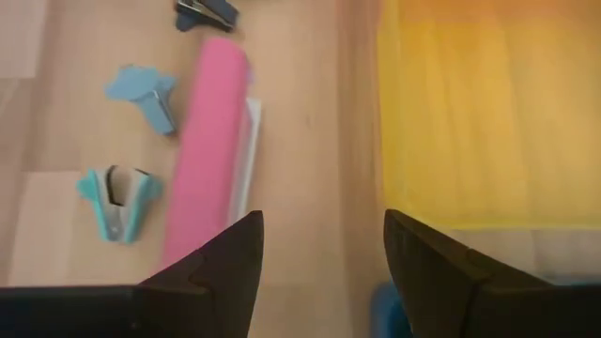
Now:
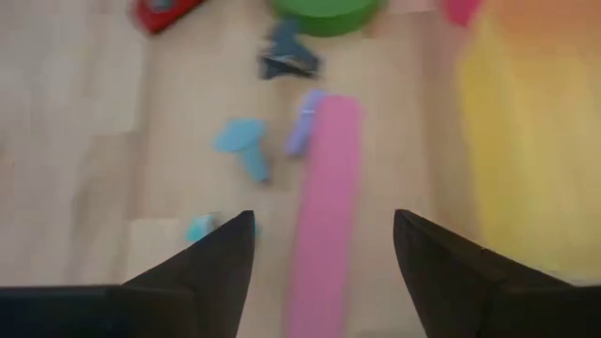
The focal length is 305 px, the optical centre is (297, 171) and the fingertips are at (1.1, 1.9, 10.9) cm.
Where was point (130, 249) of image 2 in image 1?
[27, 203]
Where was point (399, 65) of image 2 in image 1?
[319, 24]
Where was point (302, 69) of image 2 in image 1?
[220, 22]
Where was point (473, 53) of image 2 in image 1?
[394, 18]
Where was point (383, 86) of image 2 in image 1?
[301, 45]
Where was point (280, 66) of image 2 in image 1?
[194, 15]
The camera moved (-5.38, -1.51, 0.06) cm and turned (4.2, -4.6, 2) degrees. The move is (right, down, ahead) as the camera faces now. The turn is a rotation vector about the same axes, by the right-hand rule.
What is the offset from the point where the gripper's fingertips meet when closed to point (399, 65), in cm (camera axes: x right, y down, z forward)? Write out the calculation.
Same point in image 1: (319, 24)
Lens distortion: small
With the camera's turn undone = (319, 24) rotated by (-4.2, 4.6, -2) degrees = (338, 49)
Disparity in x = 338 - 399 = -61 px
Pixels from centre = 338 - 297 = 41 px
Depth = (focal length × move right - pixels from centre × move ahead) / disparity = (305 × (-5.38) - 41 × 0.06) / (-61) = (-1640.9 - 2.46) / (-61) = -1643.36 / (-61) = 26.9 cm
Right of the camera = (x - centre x) × depth / focal length = (399 - 297) × 26.9 / 305 = 9.0 cm
Down from the camera = (y - centre y) × depth / focal length = (65 - 171) × 26.9 / 305 = -9.3 cm
From the fingertips = (right, down, depth) - fingertips = (9.0, -9.3, 26.9) - (1.1, 1.9, 10.9) = (7.9, -11.2, 16.0) cm
Between the fingers? no
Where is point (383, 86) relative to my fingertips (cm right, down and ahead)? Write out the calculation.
Same point in image 1: (301, 45)
Lens distortion: small
With the camera's turn undone = (301, 45) rotated by (-4.2, 4.6, -2) degrees = (321, 70)
Disparity in x = 321 - 383 = -62 px
Pixels from centre = 321 - 297 = 24 px
Depth = (focal length × move right - pixels from centre × move ahead) / disparity = (305 × (-5.38) - 24 × 0.06) / (-62) = (-1640.9 - 1.44) / (-62) = -1642.34 / (-62) = 26.5 cm
Right of the camera = (x - centre x) × depth / focal length = (383 - 297) × 26.5 / 305 = 7.5 cm
Down from the camera = (y - centre y) × depth / focal length = (86 - 171) × 26.5 / 305 = -7.4 cm
From the fingertips = (right, down, depth) - fingertips = (7.5, -7.4, 26.5) - (1.1, 1.9, 10.9) = (6.4, -9.3, 15.6) cm
Between the fingers? no
